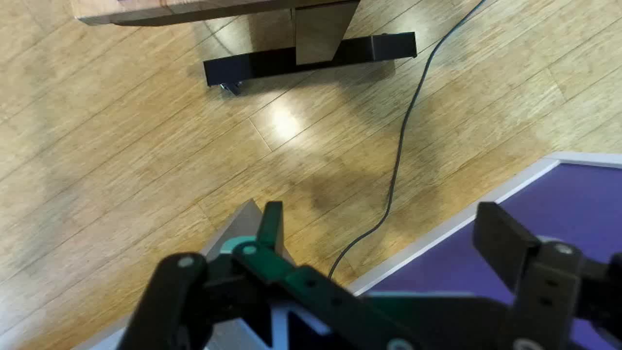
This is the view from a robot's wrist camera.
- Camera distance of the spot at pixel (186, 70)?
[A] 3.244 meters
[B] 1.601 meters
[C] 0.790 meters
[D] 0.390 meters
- [C] 0.790 meters
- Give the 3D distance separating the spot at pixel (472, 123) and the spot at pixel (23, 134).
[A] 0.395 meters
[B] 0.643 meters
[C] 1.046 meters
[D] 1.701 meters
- [C] 1.046 meters
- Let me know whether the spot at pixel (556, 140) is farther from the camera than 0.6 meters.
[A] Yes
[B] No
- [A] Yes
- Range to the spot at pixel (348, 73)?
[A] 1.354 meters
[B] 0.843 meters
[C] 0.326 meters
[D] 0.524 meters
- [B] 0.843 meters
